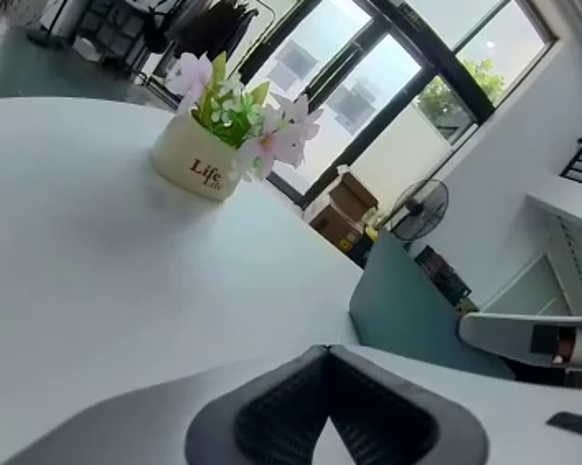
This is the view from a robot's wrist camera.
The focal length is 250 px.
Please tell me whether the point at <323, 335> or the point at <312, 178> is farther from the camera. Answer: The point at <312, 178>.
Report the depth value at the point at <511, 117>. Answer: 2.20 m.
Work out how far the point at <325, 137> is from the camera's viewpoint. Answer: 2.87 m.
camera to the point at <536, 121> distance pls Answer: 2.15 m.
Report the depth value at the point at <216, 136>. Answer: 0.28 m.
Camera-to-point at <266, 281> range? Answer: 0.29 m.
